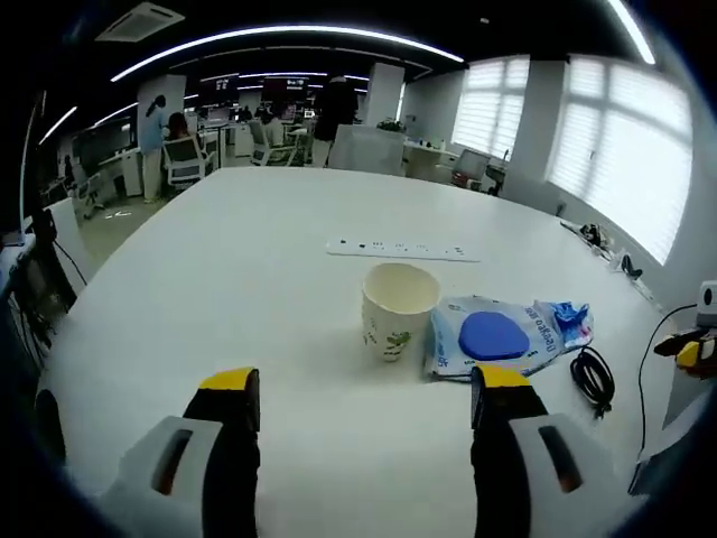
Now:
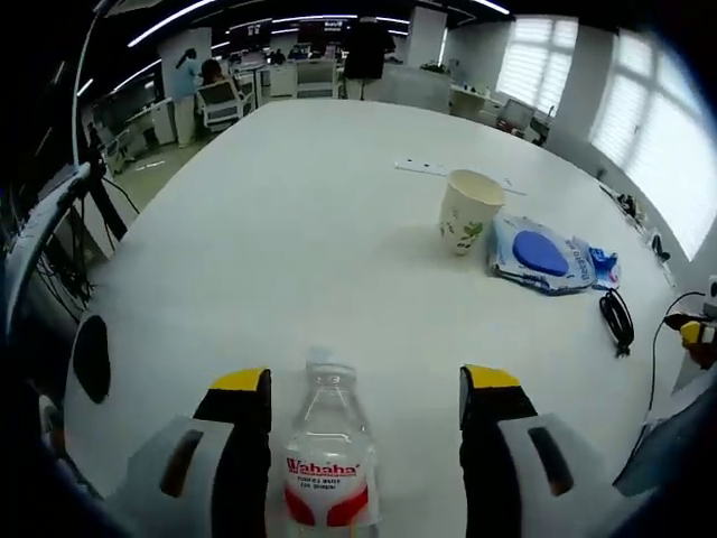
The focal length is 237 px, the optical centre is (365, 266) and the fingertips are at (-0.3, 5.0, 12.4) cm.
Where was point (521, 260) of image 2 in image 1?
[469, 353]
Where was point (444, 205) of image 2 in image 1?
[363, 312]
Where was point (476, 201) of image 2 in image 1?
[394, 313]
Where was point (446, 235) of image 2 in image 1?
[370, 344]
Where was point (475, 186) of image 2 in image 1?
[395, 291]
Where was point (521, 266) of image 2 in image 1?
[468, 360]
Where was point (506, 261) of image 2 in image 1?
[449, 360]
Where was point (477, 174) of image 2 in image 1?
[405, 266]
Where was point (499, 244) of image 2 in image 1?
[438, 343]
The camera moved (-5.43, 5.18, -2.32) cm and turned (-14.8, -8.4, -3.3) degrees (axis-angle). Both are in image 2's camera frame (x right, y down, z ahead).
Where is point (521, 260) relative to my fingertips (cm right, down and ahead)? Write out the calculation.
Same point in image 1: (469, 353)
Lens distortion: too large to triangulate
Depth by eye ≈ 25.7 cm
Right of the camera ≈ 20.0 cm
Down from the camera ≈ -0.7 cm
From the fingertips = (right, down, depth) − fingertips = (20.0, -0.7, 25.7) − (-0.3, 5.0, 12.4) = (20.3, -5.7, 13.3) cm
Between the fingers? no
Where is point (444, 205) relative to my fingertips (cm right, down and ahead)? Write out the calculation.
Same point in image 1: (363, 312)
Lens distortion: too large to triangulate
Depth by eye ≈ 23.7 cm
Right of the camera ≈ 8.4 cm
Down from the camera ≈ -6.4 cm
From the fingertips = (right, down, depth) − fingertips = (8.4, -6.4, 23.7) − (-0.3, 5.0, 12.4) = (8.7, -11.4, 11.3) cm
Between the fingers? no
